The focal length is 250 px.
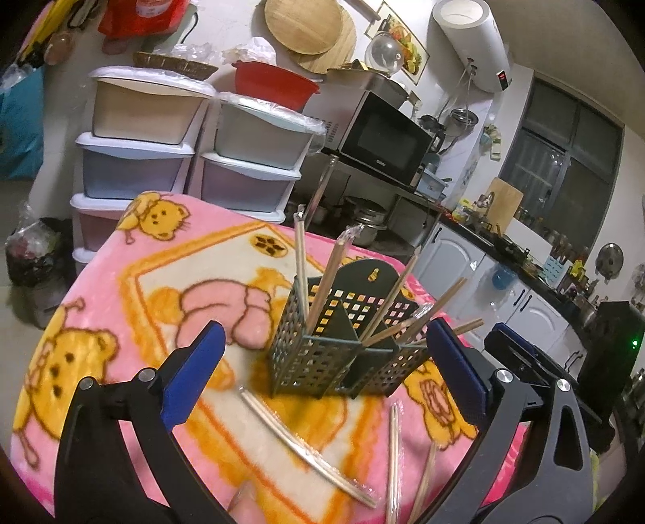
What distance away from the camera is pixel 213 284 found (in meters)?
0.361

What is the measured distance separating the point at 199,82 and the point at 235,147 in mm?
216

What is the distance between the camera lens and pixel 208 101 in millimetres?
525

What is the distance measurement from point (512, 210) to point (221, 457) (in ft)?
7.654

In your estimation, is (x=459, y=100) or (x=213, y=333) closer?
(x=213, y=333)

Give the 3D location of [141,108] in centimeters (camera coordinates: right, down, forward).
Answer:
(-42.7, -35.3, 39.2)

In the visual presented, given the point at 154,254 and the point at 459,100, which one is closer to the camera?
the point at 154,254

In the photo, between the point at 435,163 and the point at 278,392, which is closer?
the point at 278,392

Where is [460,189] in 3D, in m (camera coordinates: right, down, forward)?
(1.235, -0.602, 1.911)

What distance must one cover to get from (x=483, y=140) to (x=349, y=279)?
86.59 inches

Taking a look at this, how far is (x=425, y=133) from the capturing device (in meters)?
0.889

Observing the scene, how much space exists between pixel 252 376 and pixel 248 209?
611mm

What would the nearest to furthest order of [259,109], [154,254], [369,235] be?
[154,254] → [259,109] → [369,235]

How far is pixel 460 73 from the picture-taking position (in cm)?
138.6

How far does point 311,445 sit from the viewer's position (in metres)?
0.205

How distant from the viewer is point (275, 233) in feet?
2.041

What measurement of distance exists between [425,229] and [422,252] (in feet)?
0.553

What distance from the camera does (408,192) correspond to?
3.905 feet

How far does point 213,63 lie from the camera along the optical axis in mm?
491

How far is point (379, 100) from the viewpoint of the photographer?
73.6 centimetres

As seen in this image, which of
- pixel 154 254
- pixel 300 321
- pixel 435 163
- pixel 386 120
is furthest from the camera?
pixel 435 163

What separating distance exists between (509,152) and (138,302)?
8.526 feet

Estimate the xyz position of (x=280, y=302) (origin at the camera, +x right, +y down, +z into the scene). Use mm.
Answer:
(-66, 74, 397)
